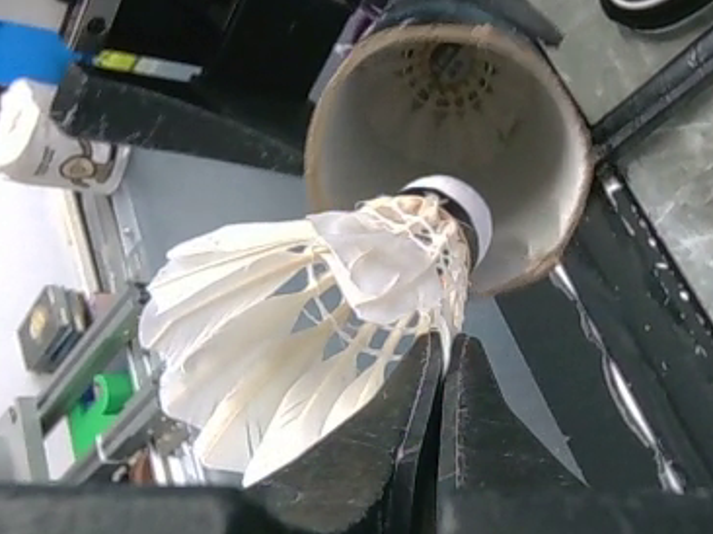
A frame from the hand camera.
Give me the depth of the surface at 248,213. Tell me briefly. Close to 29.5 inches.
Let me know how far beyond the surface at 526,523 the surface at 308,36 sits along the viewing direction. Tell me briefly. Close to 9.7 inches.
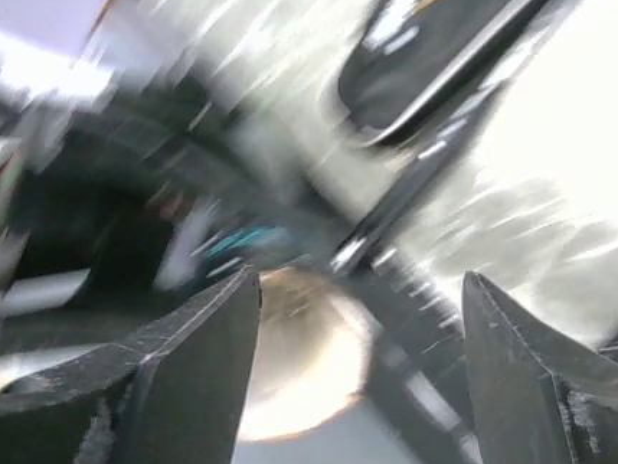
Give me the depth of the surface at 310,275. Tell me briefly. Close to 7.9 inches.
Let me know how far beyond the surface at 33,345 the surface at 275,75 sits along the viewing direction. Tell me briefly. Close to 13.8 inches.
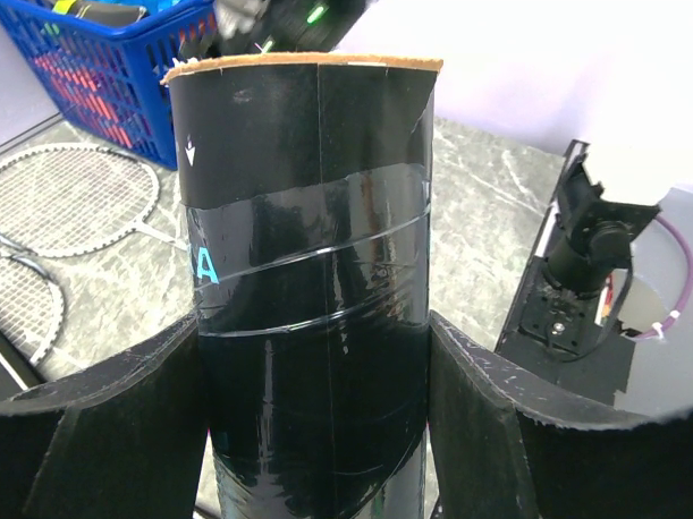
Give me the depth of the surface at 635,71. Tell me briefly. Close to 23.4 inches.
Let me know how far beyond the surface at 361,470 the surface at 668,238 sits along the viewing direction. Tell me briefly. Close to 18.1 inches.
